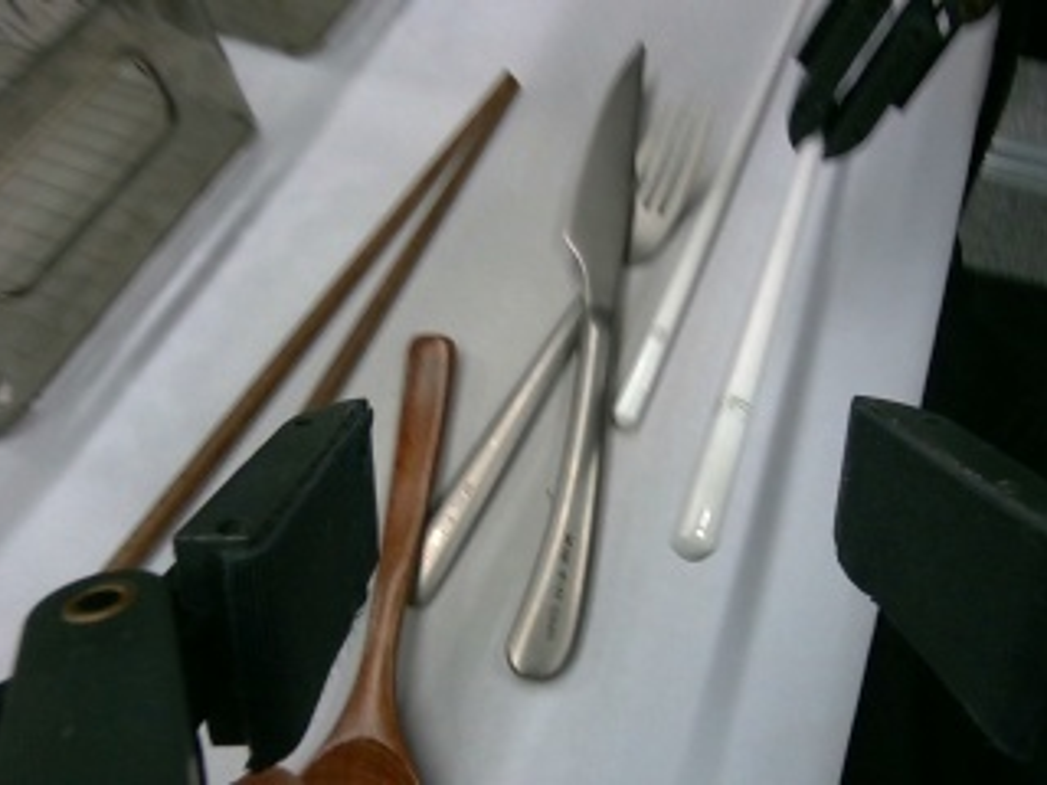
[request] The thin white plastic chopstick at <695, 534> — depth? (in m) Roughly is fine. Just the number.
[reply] 0.21
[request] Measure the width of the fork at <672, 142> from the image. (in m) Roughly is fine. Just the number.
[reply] 0.02
